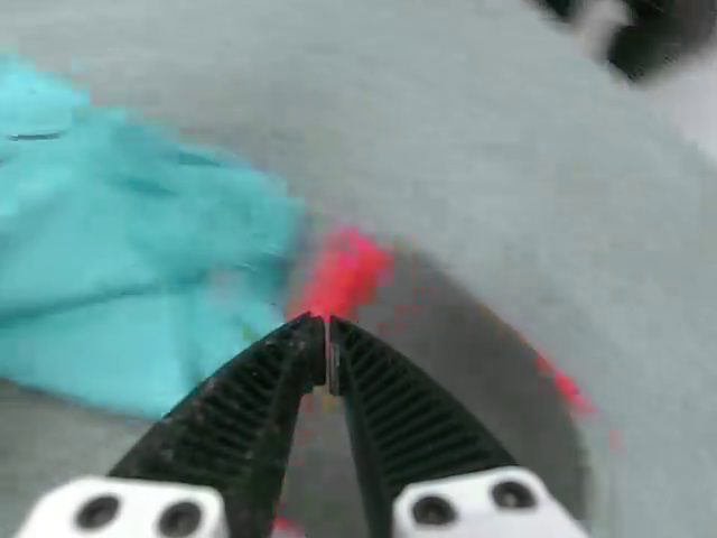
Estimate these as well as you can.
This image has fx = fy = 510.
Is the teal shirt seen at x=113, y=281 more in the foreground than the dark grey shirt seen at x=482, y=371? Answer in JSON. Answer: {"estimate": true}
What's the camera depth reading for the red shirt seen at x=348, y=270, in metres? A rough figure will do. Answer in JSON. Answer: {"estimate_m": 0.28}
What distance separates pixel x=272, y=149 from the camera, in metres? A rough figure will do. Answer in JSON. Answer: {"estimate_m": 0.28}
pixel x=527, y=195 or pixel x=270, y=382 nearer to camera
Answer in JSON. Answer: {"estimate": "pixel x=270, y=382"}
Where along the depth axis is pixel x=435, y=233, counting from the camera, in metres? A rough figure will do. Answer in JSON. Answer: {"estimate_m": 0.31}
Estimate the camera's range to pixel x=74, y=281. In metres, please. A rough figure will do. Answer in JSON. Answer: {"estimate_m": 0.25}
